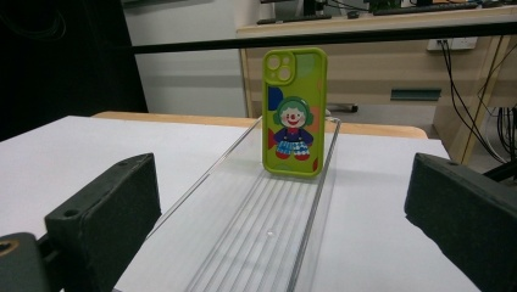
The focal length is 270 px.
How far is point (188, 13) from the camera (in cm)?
149.3
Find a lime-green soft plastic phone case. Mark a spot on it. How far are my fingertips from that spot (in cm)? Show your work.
Where the fingertips would meet: at (278, 161), depth ≈ 11.2 cm
Lime-green soft plastic phone case: at (295, 66), depth ≈ 30.3 cm
Ahead = object depth - fingertip depth = 30.3 - 11.2 = 19.1 cm
Right of the fingertips ≈ 3.5 cm
Down from the fingertips ≈ -9.7 cm
Distance = √(ahead² + right² + down²) = √(19.1² + 3.5² + (-9.7)²) = 21.7 cm
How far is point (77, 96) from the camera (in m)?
1.53
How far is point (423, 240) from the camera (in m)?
0.23
